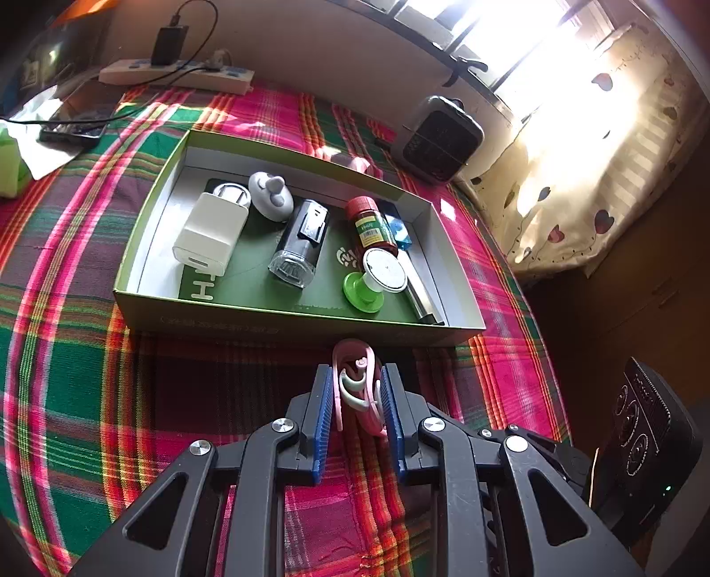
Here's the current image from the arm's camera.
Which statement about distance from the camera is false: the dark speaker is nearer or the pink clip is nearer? The dark speaker is nearer.
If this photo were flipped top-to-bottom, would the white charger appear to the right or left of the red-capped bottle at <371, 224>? Left.
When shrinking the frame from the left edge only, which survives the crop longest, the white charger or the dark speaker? The dark speaker.
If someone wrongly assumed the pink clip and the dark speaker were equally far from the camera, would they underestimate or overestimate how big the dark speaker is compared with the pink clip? Underestimate.
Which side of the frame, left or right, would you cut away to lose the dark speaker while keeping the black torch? Right.
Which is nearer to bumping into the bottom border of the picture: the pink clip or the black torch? The pink clip.
